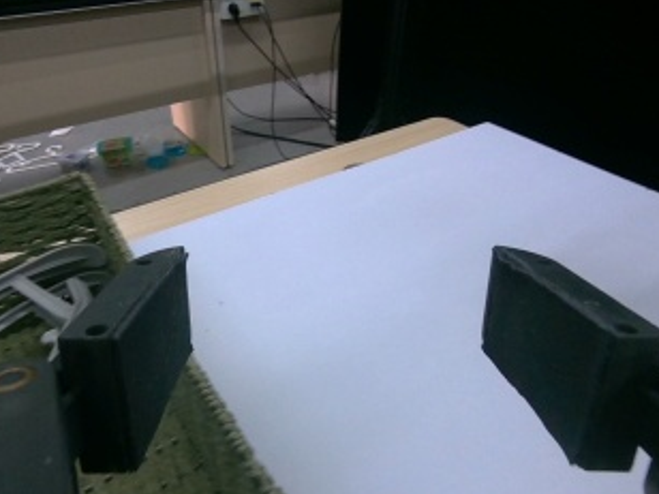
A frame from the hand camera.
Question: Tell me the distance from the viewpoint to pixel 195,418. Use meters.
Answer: 0.25 meters.

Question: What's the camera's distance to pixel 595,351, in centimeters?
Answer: I'd say 7 centimeters.

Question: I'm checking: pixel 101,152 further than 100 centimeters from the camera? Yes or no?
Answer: yes

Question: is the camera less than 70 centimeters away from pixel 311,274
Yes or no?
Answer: yes

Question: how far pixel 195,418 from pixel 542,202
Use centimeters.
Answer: Close to 47 centimeters.

